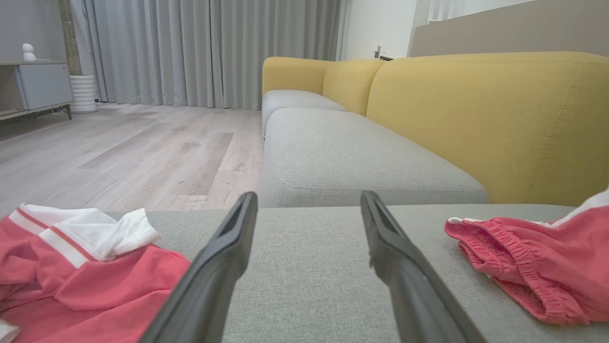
Question: The spot at (136, 85) from the spot at (462, 294), distance?
A. 18594 mm B. 3929 mm C. 8547 mm D. 40451 mm
Answer: B.

Question: Estimate the distance between the camera and the spot at (25, 96).
A. 1300 mm B. 1822 mm
Answer: B.

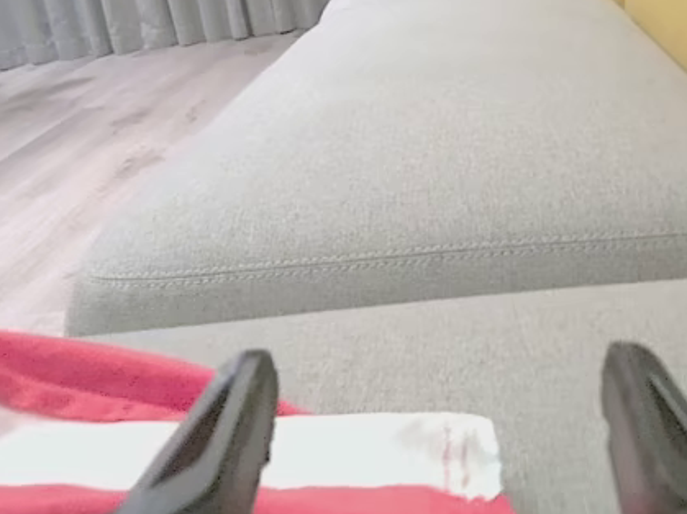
Question: The spot at (551, 30) from the spot at (127, 171), distance?
A. 1304 mm B. 838 mm
Answer: A.

Question: Estimate the distance between the camera and the spot at (551, 30).
A. 1030 mm B. 1805 mm
Answer: A.

